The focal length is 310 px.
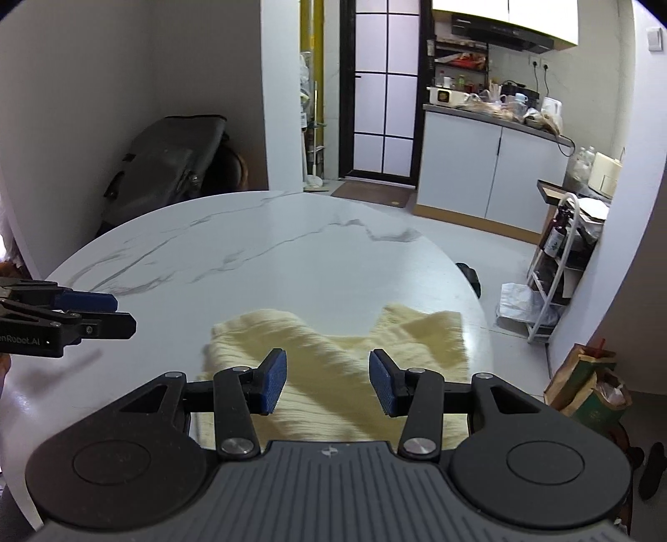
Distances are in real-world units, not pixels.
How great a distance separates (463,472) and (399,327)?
197 mm

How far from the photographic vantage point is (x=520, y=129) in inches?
56.68

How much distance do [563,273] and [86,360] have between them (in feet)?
4.455

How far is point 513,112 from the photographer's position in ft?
4.890

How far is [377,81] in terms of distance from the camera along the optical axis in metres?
2.063

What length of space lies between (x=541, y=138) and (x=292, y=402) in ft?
6.654

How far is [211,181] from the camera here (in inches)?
31.41

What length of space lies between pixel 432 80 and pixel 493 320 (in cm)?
172.2

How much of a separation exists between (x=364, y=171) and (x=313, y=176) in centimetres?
45.9

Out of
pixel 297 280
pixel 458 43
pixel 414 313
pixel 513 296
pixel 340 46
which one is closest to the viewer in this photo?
pixel 414 313

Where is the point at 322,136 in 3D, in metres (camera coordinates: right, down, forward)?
(-0.071, -1.242, 2.443)

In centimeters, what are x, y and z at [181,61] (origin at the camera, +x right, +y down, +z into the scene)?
(-48.4, -72.2, 73.0)

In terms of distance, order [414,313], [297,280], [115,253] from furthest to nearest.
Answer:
1. [115,253]
2. [297,280]
3. [414,313]

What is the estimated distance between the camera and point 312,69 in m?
2.031

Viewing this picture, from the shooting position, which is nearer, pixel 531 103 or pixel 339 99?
pixel 531 103

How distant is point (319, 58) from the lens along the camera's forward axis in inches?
79.63

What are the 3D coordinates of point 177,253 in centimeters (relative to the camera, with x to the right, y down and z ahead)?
(-19.7, -3.8, 36.5)

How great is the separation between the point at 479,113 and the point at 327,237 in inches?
66.98

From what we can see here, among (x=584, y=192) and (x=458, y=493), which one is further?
(x=584, y=192)

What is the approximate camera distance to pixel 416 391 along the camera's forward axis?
0.275 ft

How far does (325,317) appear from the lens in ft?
0.895

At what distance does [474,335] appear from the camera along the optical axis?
25.6cm

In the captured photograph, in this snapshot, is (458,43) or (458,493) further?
(458,43)
